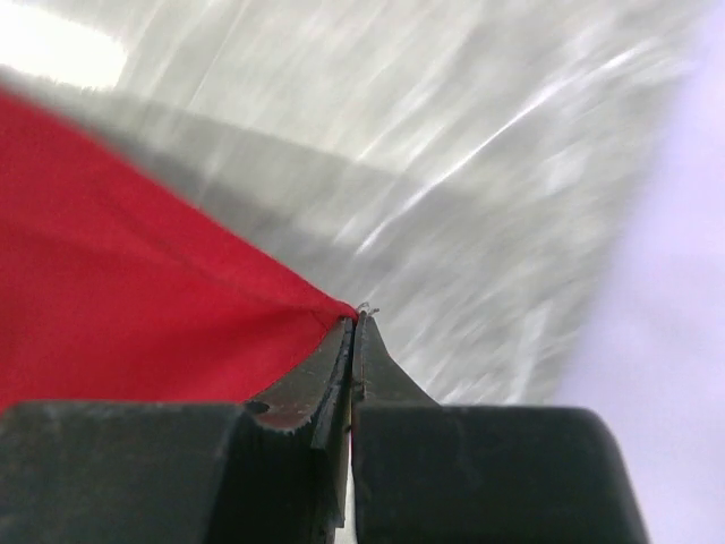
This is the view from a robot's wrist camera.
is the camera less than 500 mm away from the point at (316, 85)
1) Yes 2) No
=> 1
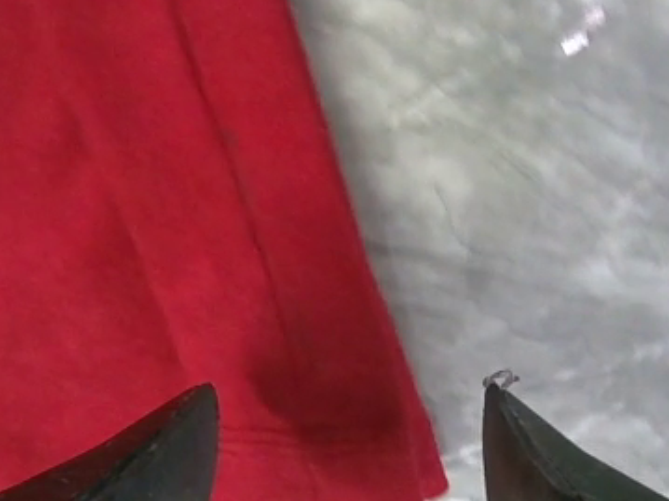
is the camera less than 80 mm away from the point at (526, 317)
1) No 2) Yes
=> 1
